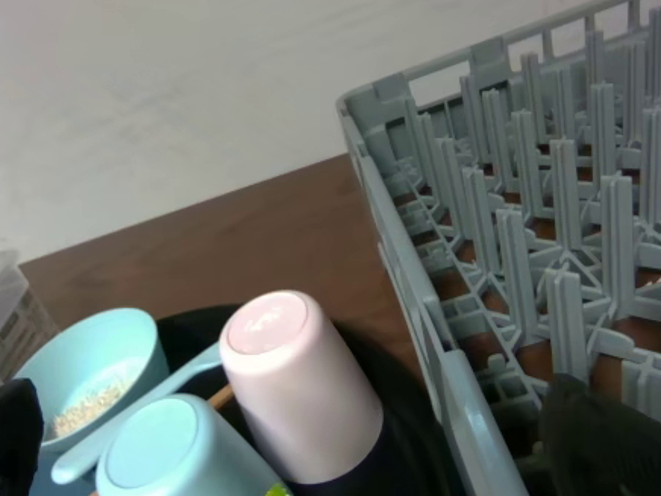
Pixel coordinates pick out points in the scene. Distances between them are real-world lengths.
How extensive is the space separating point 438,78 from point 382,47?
0.293 ft

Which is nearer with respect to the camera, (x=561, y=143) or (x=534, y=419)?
(x=534, y=419)

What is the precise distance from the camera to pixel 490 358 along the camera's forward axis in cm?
27.2

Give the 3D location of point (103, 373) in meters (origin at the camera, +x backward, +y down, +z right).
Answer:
(-0.369, 0.097, -0.176)

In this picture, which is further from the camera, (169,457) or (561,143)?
(561,143)

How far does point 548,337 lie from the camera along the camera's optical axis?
0.292 metres

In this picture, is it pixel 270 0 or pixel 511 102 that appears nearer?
pixel 511 102

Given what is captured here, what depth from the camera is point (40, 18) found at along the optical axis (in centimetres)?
50.0

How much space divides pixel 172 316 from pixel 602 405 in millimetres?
368

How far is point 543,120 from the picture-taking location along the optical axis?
411mm

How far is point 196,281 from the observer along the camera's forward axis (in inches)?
18.78

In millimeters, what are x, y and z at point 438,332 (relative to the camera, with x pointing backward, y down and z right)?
(-195, 33, 41)

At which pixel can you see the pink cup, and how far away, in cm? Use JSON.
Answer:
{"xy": [296, 386], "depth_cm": 23.6}

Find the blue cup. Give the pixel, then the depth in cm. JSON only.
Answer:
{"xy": [167, 454], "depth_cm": 19.8}

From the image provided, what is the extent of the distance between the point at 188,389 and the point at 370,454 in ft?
0.384

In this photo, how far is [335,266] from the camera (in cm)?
42.5

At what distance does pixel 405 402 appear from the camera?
0.288 meters

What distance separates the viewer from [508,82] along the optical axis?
17.25 inches

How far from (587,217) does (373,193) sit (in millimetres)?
159
